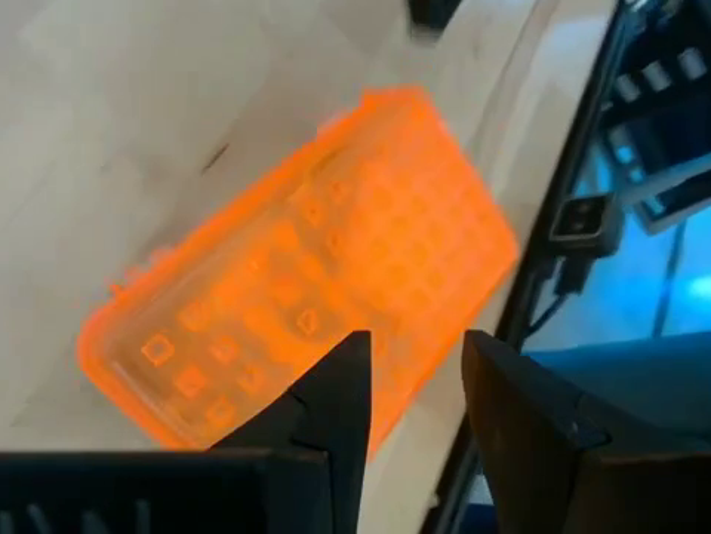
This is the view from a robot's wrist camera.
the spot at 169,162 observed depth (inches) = 9.6
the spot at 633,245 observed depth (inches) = 79.9
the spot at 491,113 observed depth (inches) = 14.9
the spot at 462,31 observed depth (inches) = 14.5
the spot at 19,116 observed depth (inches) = 8.4
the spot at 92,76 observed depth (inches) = 9.0
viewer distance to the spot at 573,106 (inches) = 17.4
